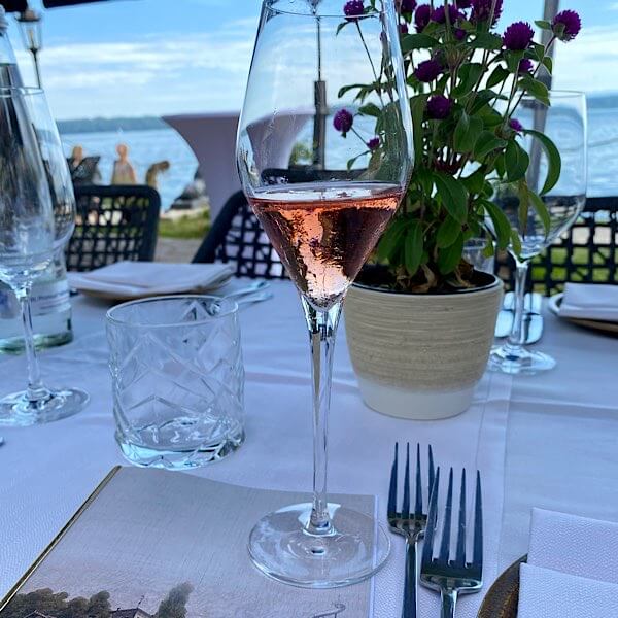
distance from camera to the beige pot at (419,347): 66.1 centimetres.
the white napkin at (152,278) depth: 96.4 centimetres.
distance between the drinking glass at (555,204) and the beige pot at (419,347): 22.3 centimetres.
nearest to cam (point (44,303)|point (445,36)): Point (445,36).
greater camera distance (point (519,419), the drinking glass at (555,204)): The drinking glass at (555,204).
d(point (519,419), the white napkin at (152,278)): 43.1 centimetres.
lens-to-point (558,485) distance: 59.8 centimetres.
point (44,303) → point (558,485) length: 45.5 centimetres.
